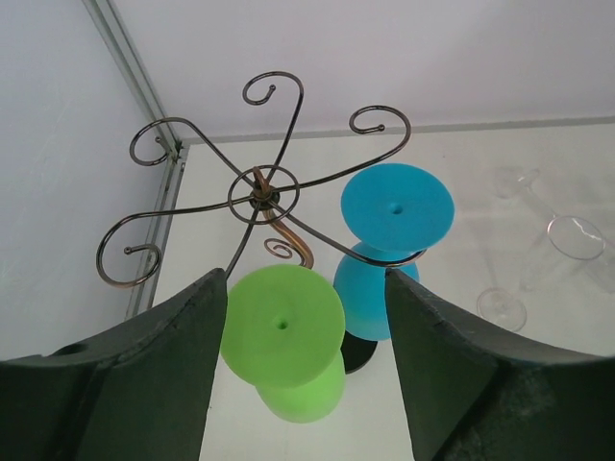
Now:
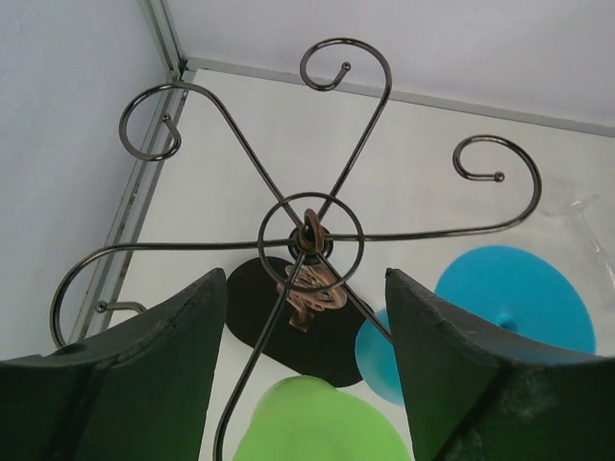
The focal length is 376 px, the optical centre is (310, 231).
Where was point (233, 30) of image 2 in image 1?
[213, 109]
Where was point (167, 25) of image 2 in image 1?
[162, 116]
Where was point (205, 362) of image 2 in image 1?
on the gripper
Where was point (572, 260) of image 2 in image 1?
[534, 230]
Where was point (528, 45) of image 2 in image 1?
[445, 69]
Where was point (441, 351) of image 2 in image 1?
on the gripper
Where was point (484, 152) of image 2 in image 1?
[438, 159]
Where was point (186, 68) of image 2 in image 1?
[182, 147]
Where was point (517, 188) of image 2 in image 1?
[472, 182]
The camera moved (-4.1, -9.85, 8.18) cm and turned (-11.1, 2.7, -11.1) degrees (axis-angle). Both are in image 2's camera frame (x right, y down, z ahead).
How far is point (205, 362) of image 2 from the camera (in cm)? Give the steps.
Same point in image 1: it moves with the camera, so can't triangulate
Estimated depth ≈ 11.8 cm
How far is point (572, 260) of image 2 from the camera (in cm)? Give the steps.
Same point in image 1: (534, 230)
Lens distortion: small
With the camera's turn undone = (534, 230) rotated by (11.1, -2.7, 11.1) degrees = (515, 199)
Disparity in y = 199 - 260 = -61 px
Pixels from centre = 199 - 231 = -32 px
Depth = (focal length * move down - pixels from centre * move ahead) / disparity = (376 * (-9.85) - (-32) * 8.18) / (-61) = (-3703.6 - (-261.76)) / (-61) = -3441.84 / (-61) = 56.4 cm
